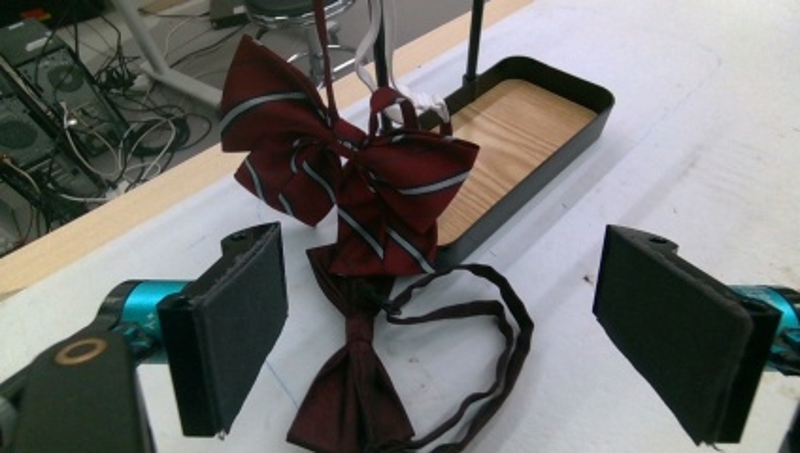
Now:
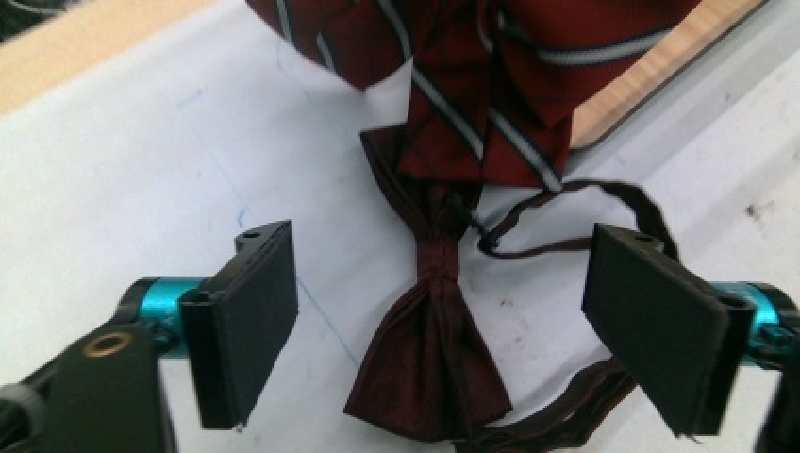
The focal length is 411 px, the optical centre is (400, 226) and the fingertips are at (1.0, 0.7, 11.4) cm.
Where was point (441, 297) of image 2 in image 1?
[357, 352]
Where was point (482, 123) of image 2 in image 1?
[381, 236]
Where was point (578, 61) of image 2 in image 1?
[422, 191]
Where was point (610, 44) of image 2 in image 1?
[437, 181]
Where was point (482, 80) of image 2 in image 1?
[380, 210]
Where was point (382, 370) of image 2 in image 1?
[314, 409]
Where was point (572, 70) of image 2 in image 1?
[422, 197]
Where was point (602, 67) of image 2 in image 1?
[439, 193]
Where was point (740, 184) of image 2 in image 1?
[578, 261]
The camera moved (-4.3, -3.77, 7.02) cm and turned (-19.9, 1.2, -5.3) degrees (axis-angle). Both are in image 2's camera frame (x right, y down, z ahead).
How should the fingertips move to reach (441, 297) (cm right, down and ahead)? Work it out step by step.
Match in image 1: (357, 352)
Lens distortion: small
Corrected for the turn = (357, 352) rotated by (19.9, -1.2, 5.3) degrees = (346, 201)
Shift in y = 201 - 297 = -96 px
Pixels from centre = 201 - 226 = -25 px
Depth = (focal length * move down - pixels from centre * move ahead) / shift = (411 * (-3.77) - (-25) * 7.02) / (-96) = (-1549.47 - (-175.5)) / (-96) = -1373.97 / (-96) = 14.3 cm
Right of the camera = (x - centre x) * depth / focal length = (441 - 400) * 14.3 / 411 = 1.4 cm
Down from the camera = (y - centre y) * depth / focal length = (297 - 226) * 14.3 / 411 = 2.5 cm
From the fingertips = (right, down, depth) - fingertips = (1.4, 2.5, 14.3) - (1.0, 0.7, 11.4) = (0.4, 1.8, 2.9) cm
Between the fingers? no
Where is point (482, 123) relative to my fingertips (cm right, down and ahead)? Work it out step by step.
Match in image 1: (381, 236)
Lens distortion: small
Corrected for the turn = (381, 236) rotated by (19.9, -1.2, 5.3) degrees = (377, 86)
Shift in x = 377 - 482 = -105 px
Pixels from centre = 377 - 400 = -23 px
Depth = (focal length * move right - pixels from centre * move ahead) / shift = (411 * (-4.3) - (-23) * 7.02) / (-105) = (-1767.3 - (-161.46)) / (-105) = -1605.84 / (-105) = 15.3 cm
Right of the camera = (x - centre x) * depth / focal length = (482 - 400) * 15.3 / 411 = 3.1 cm
Down from the camera = (y - centre y) * depth / focal length = (123 - 226) * 15.3 / 411 = -3.8 cm
From the fingertips = (right, down, depth) - fingertips = (3.1, -3.8, 15.3) - (1.0, 0.7, 11.4) = (2.1, -4.5, 3.9) cm
Between the fingers? no
